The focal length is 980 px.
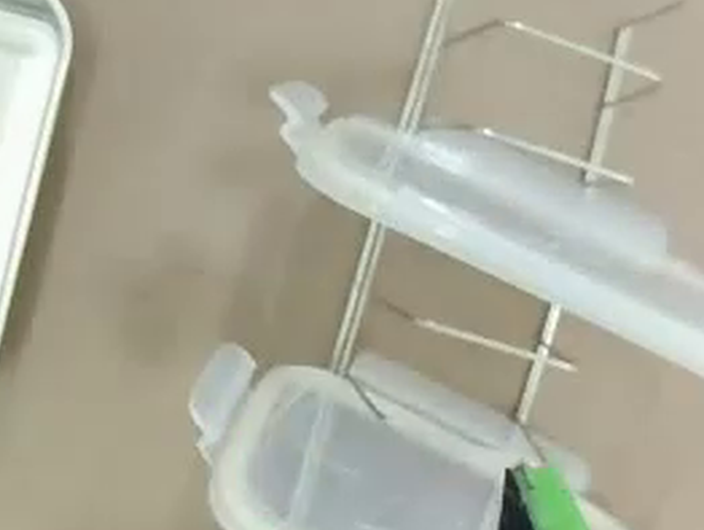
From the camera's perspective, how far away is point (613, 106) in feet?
1.469

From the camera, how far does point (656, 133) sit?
0.451 metres

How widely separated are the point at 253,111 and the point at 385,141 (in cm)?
6.1

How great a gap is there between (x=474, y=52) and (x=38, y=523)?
303mm

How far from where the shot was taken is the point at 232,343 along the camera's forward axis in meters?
0.442

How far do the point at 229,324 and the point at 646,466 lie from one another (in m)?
0.213

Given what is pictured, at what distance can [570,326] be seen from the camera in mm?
452

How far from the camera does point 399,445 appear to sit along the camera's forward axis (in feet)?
1.392

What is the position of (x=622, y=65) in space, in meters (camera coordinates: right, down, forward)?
(0.129, -0.094, 0.446)

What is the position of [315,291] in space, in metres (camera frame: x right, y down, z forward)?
(-0.016, 0.012, 0.444)

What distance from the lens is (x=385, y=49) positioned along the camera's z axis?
44.1cm

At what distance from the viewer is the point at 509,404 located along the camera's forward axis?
45.1 centimetres

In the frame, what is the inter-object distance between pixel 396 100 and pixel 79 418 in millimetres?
208

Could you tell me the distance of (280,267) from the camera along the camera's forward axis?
1.452 feet

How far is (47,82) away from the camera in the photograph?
433mm

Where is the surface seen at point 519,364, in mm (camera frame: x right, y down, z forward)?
(79, 46, 451)

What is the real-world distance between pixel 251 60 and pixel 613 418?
9.42 inches

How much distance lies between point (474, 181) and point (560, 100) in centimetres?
5.9
